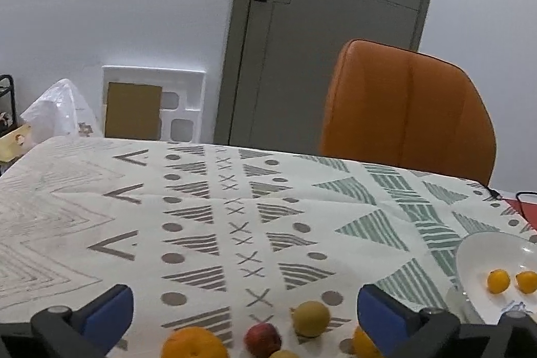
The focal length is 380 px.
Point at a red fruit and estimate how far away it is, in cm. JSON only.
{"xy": [263, 340], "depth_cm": 23.4}
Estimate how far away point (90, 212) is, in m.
0.344
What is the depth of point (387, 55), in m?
0.752
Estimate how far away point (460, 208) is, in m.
0.466
